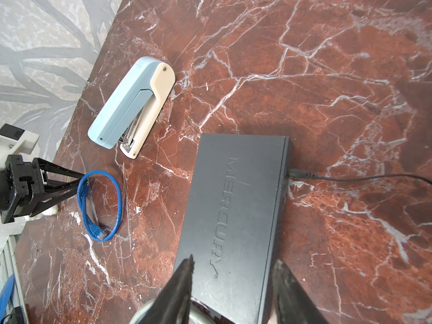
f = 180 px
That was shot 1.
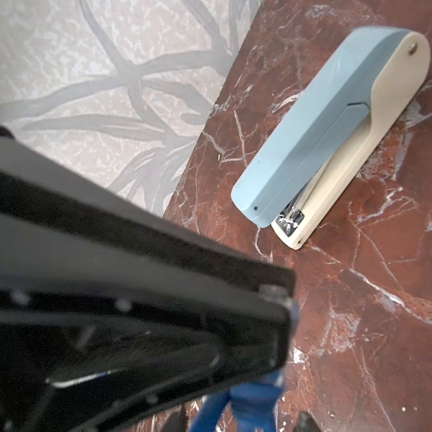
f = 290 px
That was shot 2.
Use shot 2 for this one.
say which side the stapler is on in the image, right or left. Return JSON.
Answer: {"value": "right"}
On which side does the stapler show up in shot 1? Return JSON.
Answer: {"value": "left"}
